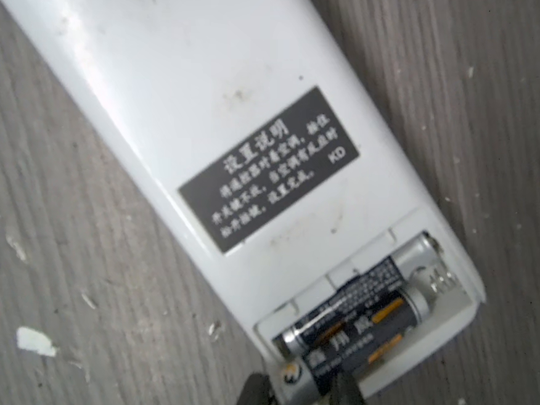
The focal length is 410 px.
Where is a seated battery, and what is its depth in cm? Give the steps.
Position in the image: (359, 323)
Endpoints: (334, 294), (381, 357)
Size in pixels = √((381 - 334)² + (357 - 294)²) = 79 px
Actual size ≈ 1.8 cm
Distance from the camera = focal length · actual size / size in pixels = 410 · 1.8 / 79 = 9.3 cm
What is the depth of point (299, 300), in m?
0.095
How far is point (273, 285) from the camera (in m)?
0.094
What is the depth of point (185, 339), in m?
0.113
